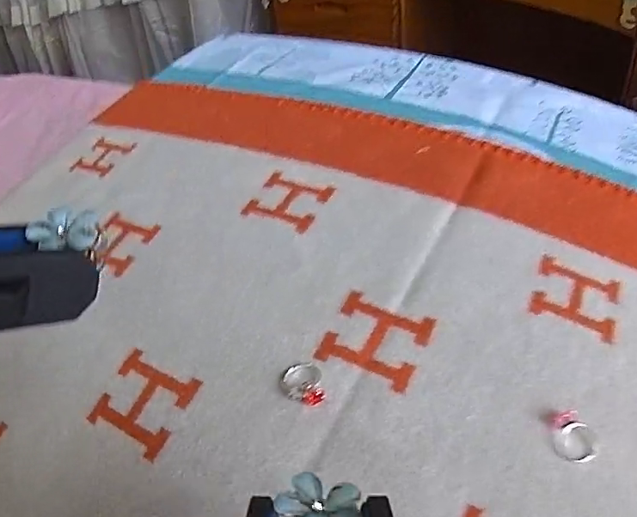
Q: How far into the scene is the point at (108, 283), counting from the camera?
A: Around 287 millimetres
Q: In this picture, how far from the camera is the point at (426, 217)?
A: Around 298 millimetres
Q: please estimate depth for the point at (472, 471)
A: Around 191 millimetres
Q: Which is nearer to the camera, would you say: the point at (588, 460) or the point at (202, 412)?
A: The point at (588, 460)
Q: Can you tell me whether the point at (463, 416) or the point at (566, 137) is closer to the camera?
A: The point at (463, 416)
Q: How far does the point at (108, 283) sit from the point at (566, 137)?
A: Around 329 millimetres
